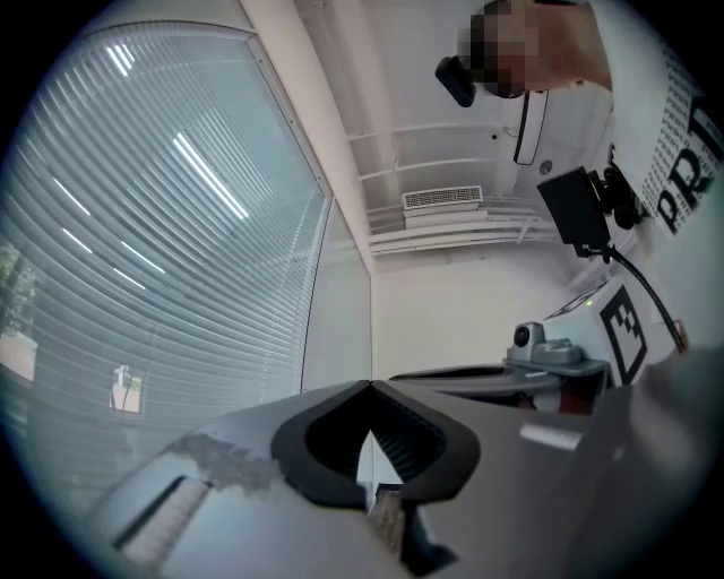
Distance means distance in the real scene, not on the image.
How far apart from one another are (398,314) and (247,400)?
1.84 m

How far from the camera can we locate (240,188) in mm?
396

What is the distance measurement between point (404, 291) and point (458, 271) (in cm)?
78.6

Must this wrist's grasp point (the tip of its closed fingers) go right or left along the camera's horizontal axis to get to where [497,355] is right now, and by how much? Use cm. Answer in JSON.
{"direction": "right", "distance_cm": 149.7}

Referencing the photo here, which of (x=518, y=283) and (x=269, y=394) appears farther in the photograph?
(x=518, y=283)

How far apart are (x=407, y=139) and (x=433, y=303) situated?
2.01m

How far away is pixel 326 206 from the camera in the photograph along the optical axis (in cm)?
103.5

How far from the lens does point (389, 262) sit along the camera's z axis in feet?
7.86

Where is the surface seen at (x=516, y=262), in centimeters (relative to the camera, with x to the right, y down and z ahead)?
(212.0, -39.2, 193.4)

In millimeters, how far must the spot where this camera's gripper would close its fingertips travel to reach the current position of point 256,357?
487

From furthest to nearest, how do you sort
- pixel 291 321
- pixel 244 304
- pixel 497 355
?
pixel 497 355 → pixel 291 321 → pixel 244 304

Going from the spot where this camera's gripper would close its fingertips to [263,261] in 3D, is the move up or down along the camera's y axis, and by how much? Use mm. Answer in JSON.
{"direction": "up", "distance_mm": 147}

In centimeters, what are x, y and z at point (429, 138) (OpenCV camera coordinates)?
(74.0, -178.1, 153.3)

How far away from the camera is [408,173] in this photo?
1942mm

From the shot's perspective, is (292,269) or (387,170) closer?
(292,269)

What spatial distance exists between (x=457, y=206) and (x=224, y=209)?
238.0cm

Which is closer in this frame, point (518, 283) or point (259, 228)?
point (259, 228)

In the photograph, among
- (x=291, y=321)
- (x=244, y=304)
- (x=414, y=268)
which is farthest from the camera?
(x=414, y=268)

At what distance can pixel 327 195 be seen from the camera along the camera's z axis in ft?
3.50

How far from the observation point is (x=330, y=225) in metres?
1.09

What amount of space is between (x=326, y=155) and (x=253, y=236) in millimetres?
965

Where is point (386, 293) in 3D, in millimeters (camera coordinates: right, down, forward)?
(267, 38, 2213)

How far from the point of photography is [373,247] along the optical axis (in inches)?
88.54

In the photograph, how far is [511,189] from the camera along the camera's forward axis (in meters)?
1.78

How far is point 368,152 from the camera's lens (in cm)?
174.4

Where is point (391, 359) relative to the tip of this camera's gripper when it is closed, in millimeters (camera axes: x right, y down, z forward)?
(290, 731, 1753)

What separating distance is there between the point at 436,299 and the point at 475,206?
134.4 cm
